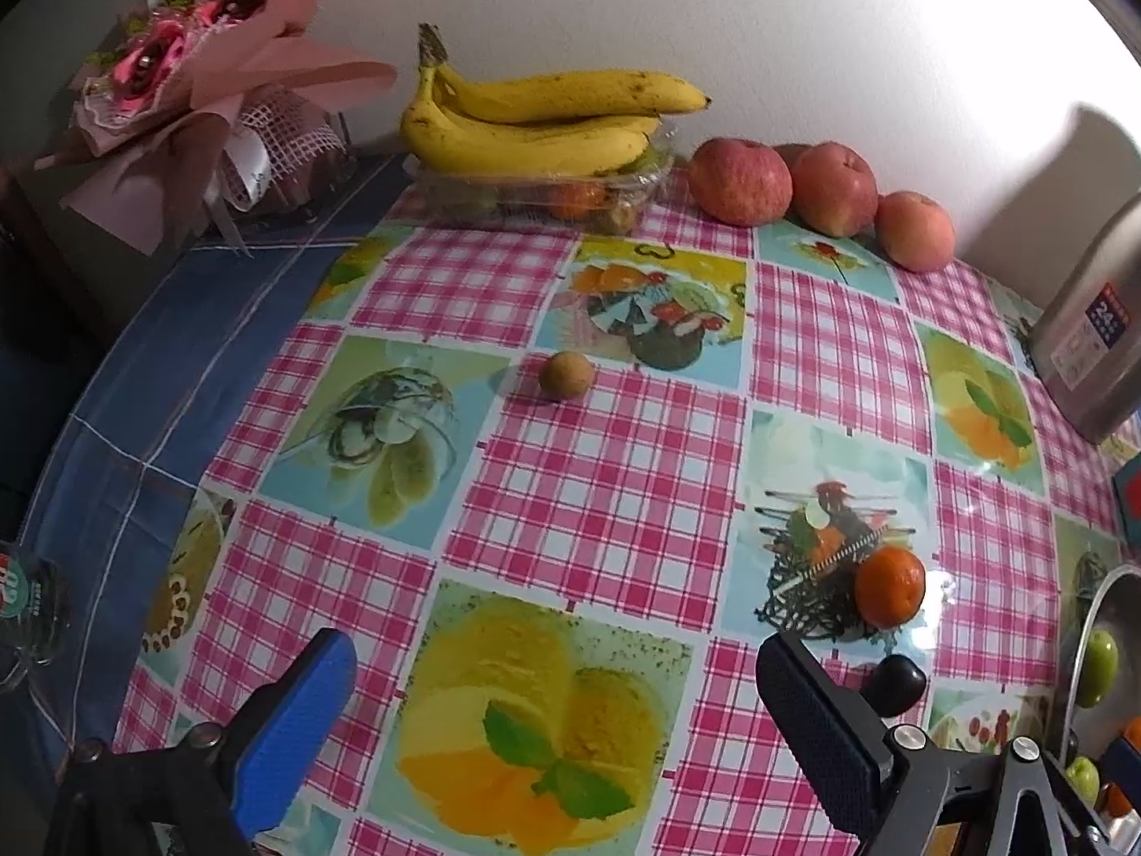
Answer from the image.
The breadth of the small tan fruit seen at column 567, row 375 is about 0.027 metres.
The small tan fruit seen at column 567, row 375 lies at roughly 0.228 metres from the camera.
